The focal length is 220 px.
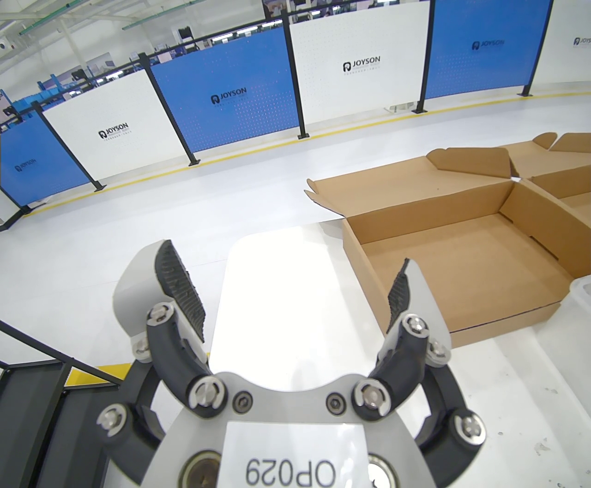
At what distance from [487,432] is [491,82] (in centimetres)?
390.5

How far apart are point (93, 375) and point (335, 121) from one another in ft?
10.269

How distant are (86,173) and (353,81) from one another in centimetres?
328.6

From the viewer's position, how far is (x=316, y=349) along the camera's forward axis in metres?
0.286

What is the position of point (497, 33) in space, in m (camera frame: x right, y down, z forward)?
(2.315, -2.355, 2.070)

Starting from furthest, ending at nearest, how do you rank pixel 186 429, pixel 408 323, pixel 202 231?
pixel 202 231 → pixel 408 323 → pixel 186 429

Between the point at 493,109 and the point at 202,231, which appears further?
the point at 493,109

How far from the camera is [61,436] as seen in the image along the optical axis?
66.9cm

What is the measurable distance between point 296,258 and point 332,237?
84 mm

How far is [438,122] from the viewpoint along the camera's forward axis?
229.9 cm

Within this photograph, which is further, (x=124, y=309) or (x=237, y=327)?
(x=237, y=327)

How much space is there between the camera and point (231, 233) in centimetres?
160.7

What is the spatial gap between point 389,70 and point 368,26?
1.663ft

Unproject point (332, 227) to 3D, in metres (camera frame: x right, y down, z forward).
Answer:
(0.093, -0.042, 0.447)

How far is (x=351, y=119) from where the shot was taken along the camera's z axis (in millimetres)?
2702

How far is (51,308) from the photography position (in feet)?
4.606

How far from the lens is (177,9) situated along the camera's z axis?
3.147 metres

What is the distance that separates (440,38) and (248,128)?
2255 mm

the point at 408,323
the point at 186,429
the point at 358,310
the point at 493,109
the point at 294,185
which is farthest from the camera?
the point at 493,109

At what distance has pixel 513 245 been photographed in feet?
1.114

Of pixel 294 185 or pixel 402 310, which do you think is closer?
pixel 402 310

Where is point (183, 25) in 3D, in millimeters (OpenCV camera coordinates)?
(-1669, -3593, 3290)

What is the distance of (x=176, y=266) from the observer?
106 millimetres
